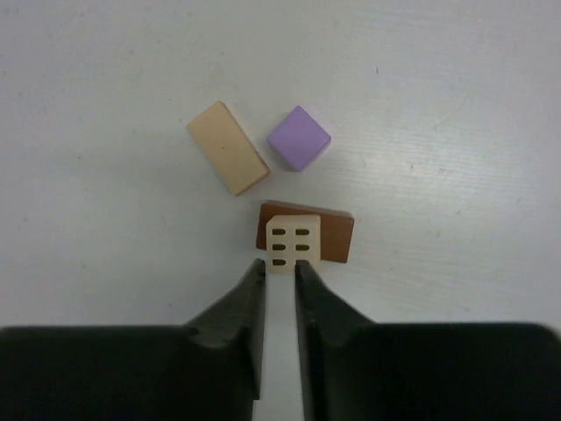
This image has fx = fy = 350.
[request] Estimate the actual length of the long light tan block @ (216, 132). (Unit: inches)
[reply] 2.3
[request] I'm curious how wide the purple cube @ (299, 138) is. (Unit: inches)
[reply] 1.2
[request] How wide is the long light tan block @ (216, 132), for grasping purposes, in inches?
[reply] 1.1
